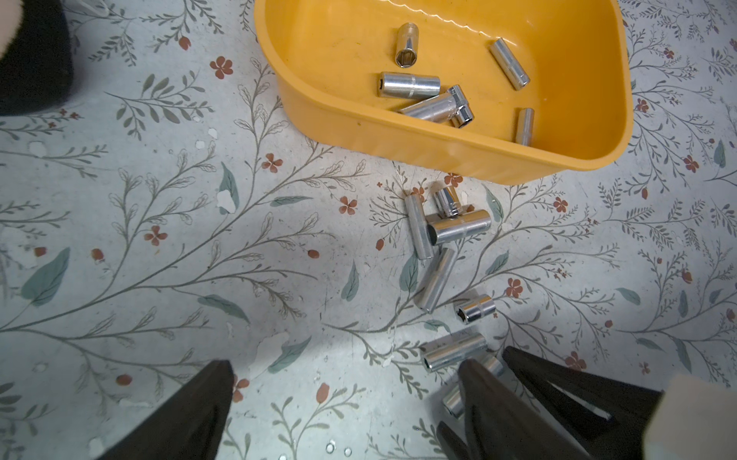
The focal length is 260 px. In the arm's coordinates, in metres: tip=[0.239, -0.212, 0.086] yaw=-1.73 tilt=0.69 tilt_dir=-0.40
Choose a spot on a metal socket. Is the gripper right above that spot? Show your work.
Metal socket: at (397, 85)
Where the gripper would land: (329, 333)
Error right in the picture ≈ 0.050 m
Error up in the picture ≈ 0.172 m
Picture right, in the arm's axes = (cos(yaw), sin(yaw)) = (cos(-1.73), sin(-1.73)) = (-0.159, -0.987)
Picture up, in the arm's axes = (-sin(yaw), cos(yaw)) = (0.987, -0.159)
Move = error right × picture right + error up × picture up = 0.050 × (-0.159, -0.987) + 0.172 × (0.987, -0.159) = (0.162, -0.077) m
Goal = tip + move = (0.239, -0.212) + (0.162, -0.077) = (0.401, -0.289) m
Distance to move = √(0.162² + (-0.077)²) = 0.179 m
Lined up (within 0.02 m)? 0.179 ≥ 0.02, so no
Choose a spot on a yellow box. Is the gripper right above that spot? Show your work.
Yellow box: at (328, 42)
Where the gripper would land: (329, 333)
Error right in the picture ≈ -0.003 m
Error up in the picture ≈ 0.210 m
Picture right, in the arm's axes = (cos(yaw), sin(yaw)) = (cos(-1.73), sin(-1.73)) = (-0.159, -0.987)
Picture up, in the arm's axes = (-sin(yaw), cos(yaw)) = (0.987, -0.159)
Move = error right × picture right + error up × picture up = -0.003 × (-0.159, -0.987) + 0.210 × (0.987, -0.159) = (0.208, -0.030) m
Goal = tip + move = (0.239, -0.212) + (0.208, -0.030) = (0.447, -0.242) m
Distance to move = √(0.208² + (-0.030)²) = 0.210 m
Lined up (within 0.02 m)? 0.210 ≥ 0.02, so no
